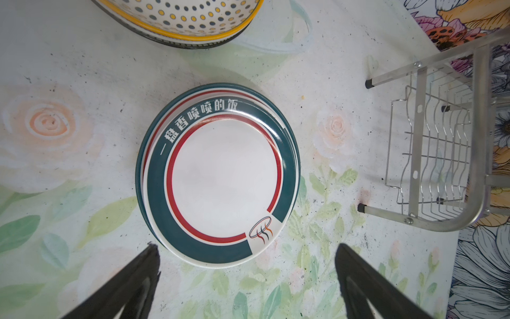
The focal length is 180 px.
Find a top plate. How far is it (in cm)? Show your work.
Pixel: (218, 186)
Edge pixels: (146, 134), (288, 215)
Apparent size = √((288 - 146)² + (215 - 134)²) = 163 px
Real size ≈ 19.1 cm
Distance = focal length × real size / apparent size = 180 × 19.1 / 163 = 21.1 cm
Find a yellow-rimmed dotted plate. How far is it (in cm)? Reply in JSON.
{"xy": [183, 23], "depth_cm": 18.7}
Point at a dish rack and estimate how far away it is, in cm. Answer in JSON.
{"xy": [450, 103], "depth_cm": 49.7}
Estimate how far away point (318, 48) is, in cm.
30.4
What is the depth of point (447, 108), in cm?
48.9
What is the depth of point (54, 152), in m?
0.173
